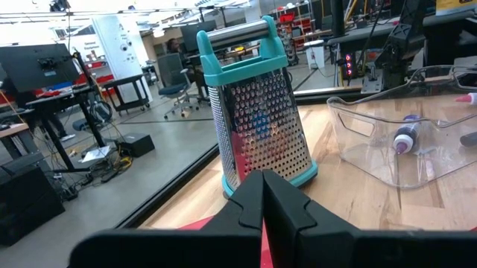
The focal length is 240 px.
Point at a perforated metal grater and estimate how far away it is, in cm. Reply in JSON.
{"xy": [261, 137], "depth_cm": 33.4}
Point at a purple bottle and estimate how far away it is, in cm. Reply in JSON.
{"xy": [406, 135], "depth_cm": 37.1}
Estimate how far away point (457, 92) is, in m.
0.571
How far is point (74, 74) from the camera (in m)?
2.574
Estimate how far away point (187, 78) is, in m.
4.357
